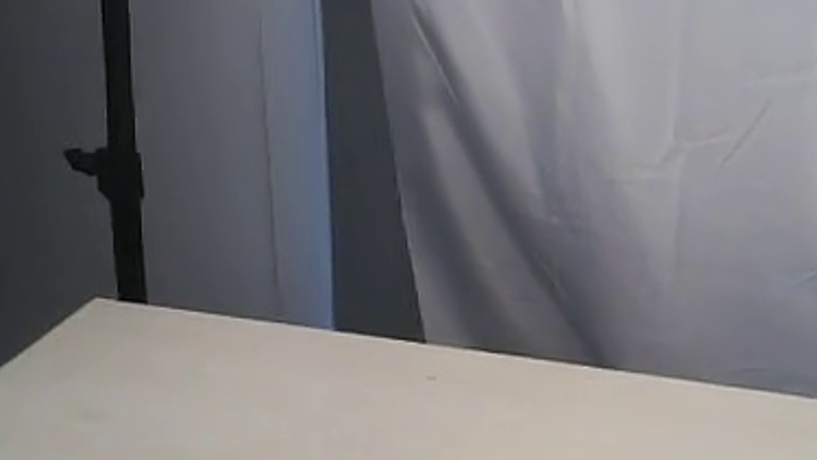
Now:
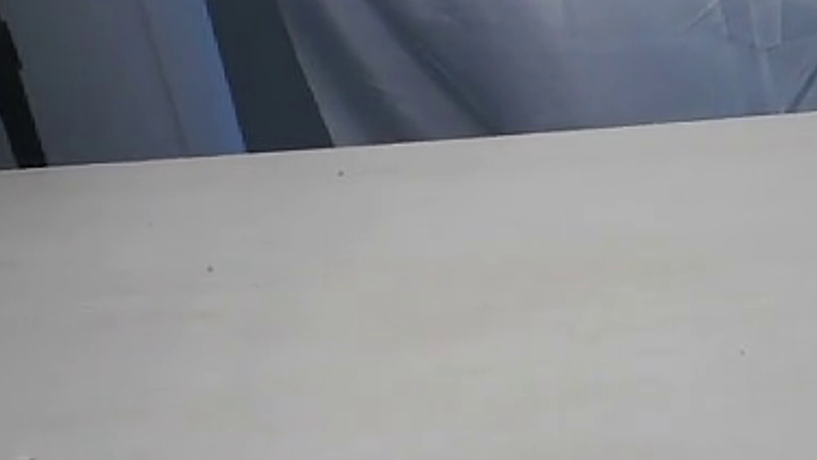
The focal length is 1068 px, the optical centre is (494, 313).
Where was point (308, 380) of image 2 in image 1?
out of view
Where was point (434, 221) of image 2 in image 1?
[514, 456]
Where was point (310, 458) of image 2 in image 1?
out of view
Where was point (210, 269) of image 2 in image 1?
out of view
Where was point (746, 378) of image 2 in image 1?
out of view
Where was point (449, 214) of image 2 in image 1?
[530, 452]
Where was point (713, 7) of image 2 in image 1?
out of view
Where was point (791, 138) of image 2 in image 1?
out of view
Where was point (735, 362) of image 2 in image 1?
out of view
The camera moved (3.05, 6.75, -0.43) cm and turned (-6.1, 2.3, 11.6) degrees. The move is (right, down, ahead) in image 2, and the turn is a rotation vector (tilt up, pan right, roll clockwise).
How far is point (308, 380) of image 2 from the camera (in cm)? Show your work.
In image 1: out of view, so can't triangulate
Depth by eye: about 48.0 cm
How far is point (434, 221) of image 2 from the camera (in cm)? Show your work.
In image 1: (514, 456)
Lens distortion: small
With the camera's turn undone = (514, 456) rotated by (6.1, -2.3, -11.6) degrees = (488, 340)
Shift in y = 340 - 221 = 119 px
Pixels from centre = 340 - 313 = 27 px
Depth = (focal length * move down - pixels from centre * move ahead) / shift = (1068 * 6.75 - 27 * (-0.43)) / 119 = (7209 - (-11.61)) / 119 = 7220.61 / 119 = 60.7 cm
